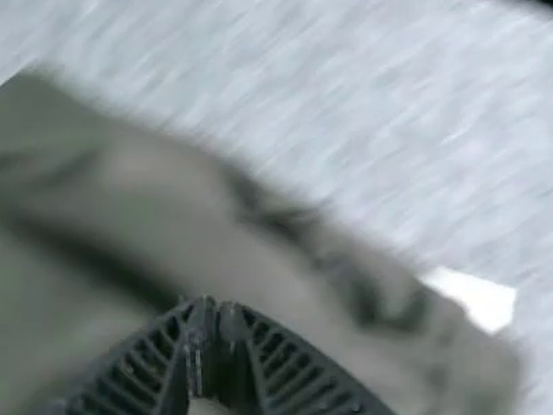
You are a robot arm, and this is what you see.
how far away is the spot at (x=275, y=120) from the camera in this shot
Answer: approximately 23.3 centimetres
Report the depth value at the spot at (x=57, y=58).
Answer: approximately 23.2 centimetres
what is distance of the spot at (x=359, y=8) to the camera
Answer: approximately 24.7 centimetres
